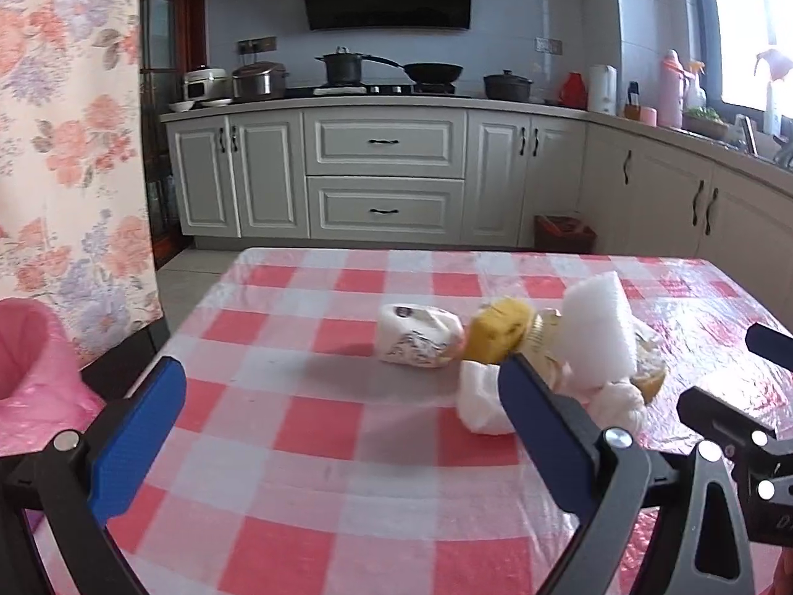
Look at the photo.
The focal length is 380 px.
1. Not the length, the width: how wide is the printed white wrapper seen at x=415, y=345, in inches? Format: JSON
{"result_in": 2.0}
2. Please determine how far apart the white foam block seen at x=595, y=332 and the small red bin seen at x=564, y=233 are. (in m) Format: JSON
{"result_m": 1.396}
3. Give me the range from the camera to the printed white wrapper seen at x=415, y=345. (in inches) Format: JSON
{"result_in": 11.0}
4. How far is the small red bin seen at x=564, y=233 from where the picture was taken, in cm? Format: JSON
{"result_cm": 139.1}
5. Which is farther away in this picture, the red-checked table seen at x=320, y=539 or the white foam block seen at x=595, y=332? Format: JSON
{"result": "white foam block"}
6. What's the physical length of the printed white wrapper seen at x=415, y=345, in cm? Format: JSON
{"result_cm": 7.1}
